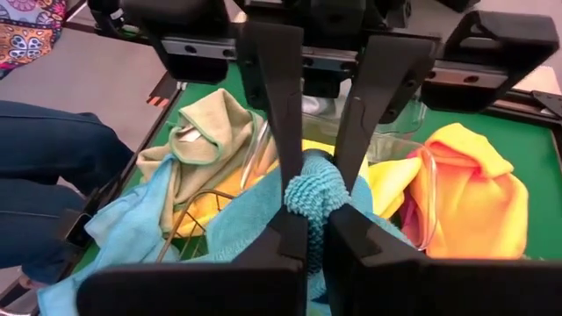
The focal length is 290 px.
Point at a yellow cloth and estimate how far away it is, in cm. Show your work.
Pixel: (392, 174)
Endpoints: (393, 161), (399, 205)
Apparent size = sqrt((399 - 393)^2 + (205 - 161)^2) = 44 px
Real size: about 6.1 cm
Depth = focal length * real size / apparent size = 290 * 6.1 / 44 = 40.2 cm
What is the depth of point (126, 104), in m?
1.711
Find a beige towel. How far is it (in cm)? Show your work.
Pixel: (212, 137)
Endpoints: (171, 130), (219, 182)
Apparent size = sqrt((219 - 171)^2 + (182 - 130)^2) = 71 px
Real size: about 11.2 cm
Depth = focal length * real size / apparent size = 290 * 11.2 / 71 = 45.7 cm
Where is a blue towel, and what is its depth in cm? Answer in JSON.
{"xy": [124, 229], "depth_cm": 34.5}
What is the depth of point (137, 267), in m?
0.035
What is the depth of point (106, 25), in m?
0.647
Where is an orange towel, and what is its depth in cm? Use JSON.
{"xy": [483, 196], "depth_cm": 41.5}
